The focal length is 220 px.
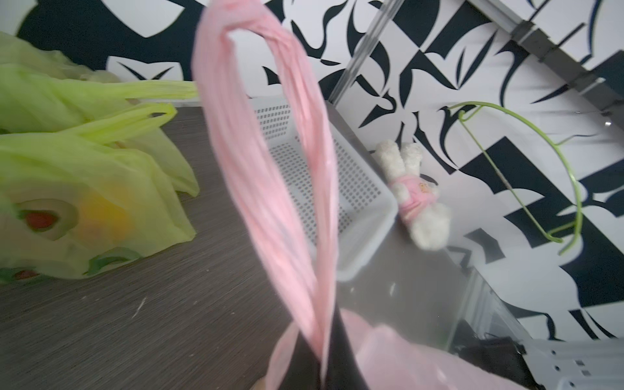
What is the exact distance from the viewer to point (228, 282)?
337 mm

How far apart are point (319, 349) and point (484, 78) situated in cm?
72.6

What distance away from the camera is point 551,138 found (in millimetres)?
507

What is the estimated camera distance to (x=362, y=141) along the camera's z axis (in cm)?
85.8

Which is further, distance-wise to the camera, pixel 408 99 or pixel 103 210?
pixel 408 99

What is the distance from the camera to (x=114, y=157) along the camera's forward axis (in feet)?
0.708

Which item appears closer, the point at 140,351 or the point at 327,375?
the point at 327,375

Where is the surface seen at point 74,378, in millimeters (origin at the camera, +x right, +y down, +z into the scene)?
(-248, 183, 223)

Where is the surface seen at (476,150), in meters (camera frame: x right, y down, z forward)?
(0.445, -0.098, 0.614)

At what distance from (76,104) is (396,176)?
62.2cm

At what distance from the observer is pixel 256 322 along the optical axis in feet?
1.072

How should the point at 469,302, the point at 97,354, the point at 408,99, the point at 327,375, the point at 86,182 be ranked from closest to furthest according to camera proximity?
the point at 327,375
the point at 86,182
the point at 97,354
the point at 469,302
the point at 408,99

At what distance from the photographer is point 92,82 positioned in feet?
0.757

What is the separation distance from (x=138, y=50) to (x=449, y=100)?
2.426 feet

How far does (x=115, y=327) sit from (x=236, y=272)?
0.145m

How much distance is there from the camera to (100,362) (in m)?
0.237

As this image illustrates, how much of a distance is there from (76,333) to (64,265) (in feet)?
0.281

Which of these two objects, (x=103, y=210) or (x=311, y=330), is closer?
(x=311, y=330)

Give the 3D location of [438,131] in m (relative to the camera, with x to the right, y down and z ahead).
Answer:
(0.369, -0.160, 0.667)

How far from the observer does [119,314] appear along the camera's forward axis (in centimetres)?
26.2

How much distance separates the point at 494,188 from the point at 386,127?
0.362 m

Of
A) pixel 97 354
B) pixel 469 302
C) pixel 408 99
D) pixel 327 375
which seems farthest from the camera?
pixel 408 99

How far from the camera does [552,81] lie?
0.484 meters
